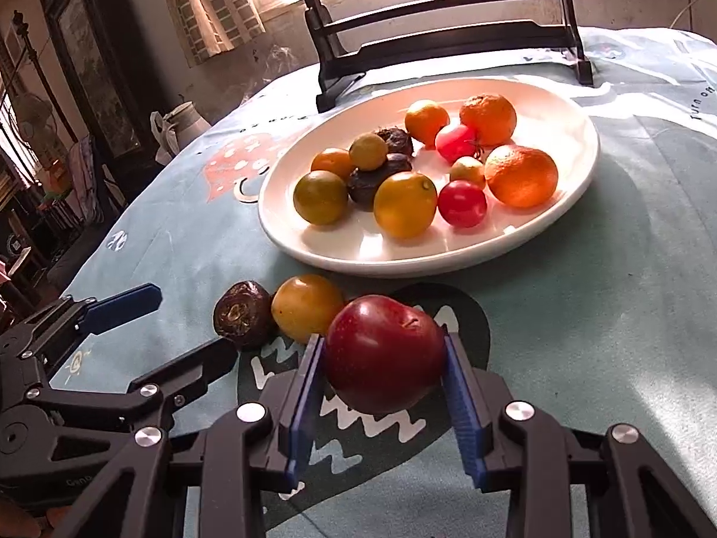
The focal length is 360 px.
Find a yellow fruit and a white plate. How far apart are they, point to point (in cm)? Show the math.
Yellow fruit: at (305, 305), depth ≈ 18.0 cm
White plate: at (553, 124), depth ≈ 25.5 cm
Gap across the image ≈ 21.7 cm
Depth gap = 25.5 - 18.0 = 7.5 cm
Distance = sqrt(gap across the image^2 + depth gap^2) = sqrt(21.7^2 + 7.5^2) = 23.0 cm
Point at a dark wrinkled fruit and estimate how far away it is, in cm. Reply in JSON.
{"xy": [243, 318], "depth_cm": 19.8}
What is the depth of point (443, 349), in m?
0.109
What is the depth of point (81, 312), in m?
0.148
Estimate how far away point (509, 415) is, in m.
0.075
